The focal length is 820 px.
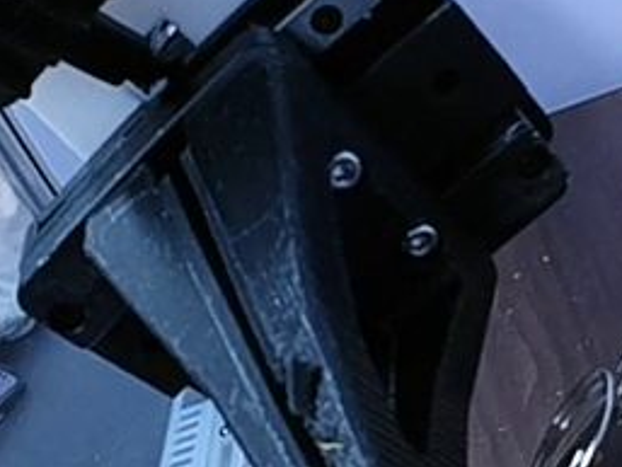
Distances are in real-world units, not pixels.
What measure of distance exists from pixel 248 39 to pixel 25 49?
0.122ft

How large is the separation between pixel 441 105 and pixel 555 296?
0.36 meters

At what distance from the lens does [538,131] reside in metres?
0.16

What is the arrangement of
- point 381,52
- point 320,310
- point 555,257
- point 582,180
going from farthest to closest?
1. point 582,180
2. point 555,257
3. point 381,52
4. point 320,310

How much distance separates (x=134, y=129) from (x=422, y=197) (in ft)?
0.18

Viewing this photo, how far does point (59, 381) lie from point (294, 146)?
0.62 meters

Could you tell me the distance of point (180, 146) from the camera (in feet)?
0.45

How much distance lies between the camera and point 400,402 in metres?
0.13

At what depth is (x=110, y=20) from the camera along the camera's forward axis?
0.451 feet

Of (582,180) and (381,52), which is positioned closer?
(381,52)

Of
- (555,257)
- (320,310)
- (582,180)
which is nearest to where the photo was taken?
(320,310)

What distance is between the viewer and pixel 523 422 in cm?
41.7

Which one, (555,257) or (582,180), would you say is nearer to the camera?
(555,257)

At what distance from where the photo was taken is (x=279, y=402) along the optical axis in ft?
0.34

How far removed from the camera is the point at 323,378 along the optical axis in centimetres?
10.3

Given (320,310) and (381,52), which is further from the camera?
(381,52)

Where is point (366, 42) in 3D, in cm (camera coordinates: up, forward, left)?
(3.6, 15.1, -1.0)

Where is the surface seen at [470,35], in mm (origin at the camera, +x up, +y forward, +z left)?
(37, 147, -29)

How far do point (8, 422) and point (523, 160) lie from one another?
623mm

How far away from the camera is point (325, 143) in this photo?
0.13m

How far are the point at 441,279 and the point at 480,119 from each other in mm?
34

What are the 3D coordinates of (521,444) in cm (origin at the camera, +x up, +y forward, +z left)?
(-10.9, 40.5, -10.7)

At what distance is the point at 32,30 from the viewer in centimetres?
12.0
